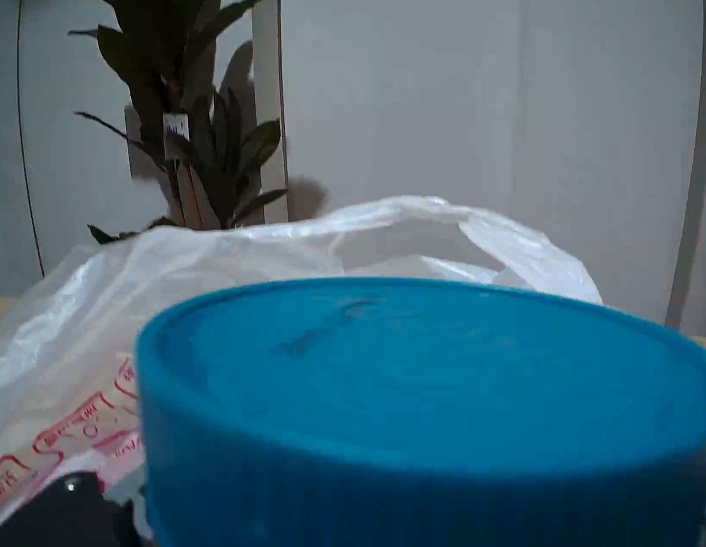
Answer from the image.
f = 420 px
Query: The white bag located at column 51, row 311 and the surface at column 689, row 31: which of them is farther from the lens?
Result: surface at column 689, row 31
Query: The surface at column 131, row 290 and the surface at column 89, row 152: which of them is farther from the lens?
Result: surface at column 89, row 152
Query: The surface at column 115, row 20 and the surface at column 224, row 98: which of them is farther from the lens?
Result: surface at column 115, row 20
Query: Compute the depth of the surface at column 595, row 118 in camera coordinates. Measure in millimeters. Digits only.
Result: 1074
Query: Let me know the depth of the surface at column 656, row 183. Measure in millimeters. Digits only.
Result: 1065
